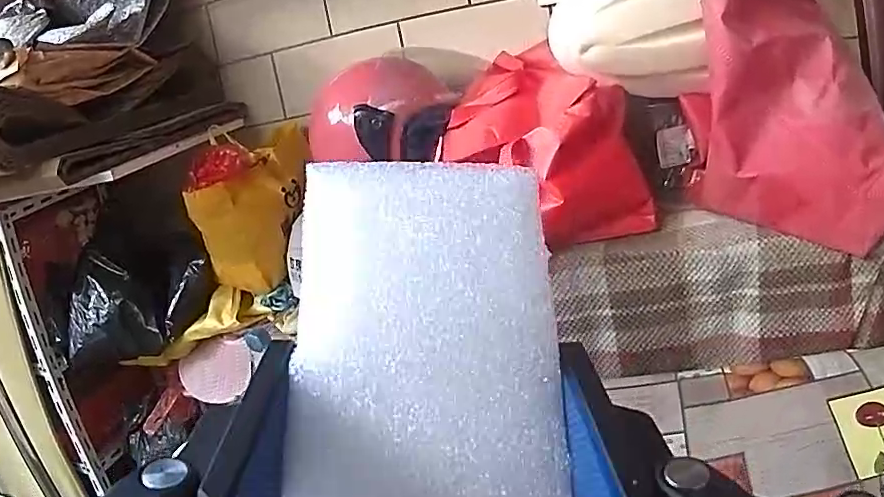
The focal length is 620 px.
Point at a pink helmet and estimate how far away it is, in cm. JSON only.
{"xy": [380, 94], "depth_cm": 92.4}
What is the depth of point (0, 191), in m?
0.84
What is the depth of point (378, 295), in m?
0.11
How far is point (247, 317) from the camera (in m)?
1.04
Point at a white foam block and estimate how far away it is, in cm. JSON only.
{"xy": [424, 460], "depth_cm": 9.2}
